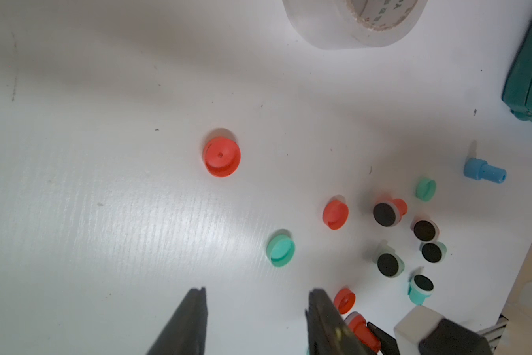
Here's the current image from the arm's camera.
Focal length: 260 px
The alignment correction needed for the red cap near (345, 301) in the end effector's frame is 100 mm right and 189 mm down.
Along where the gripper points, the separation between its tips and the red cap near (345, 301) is 135 mm.
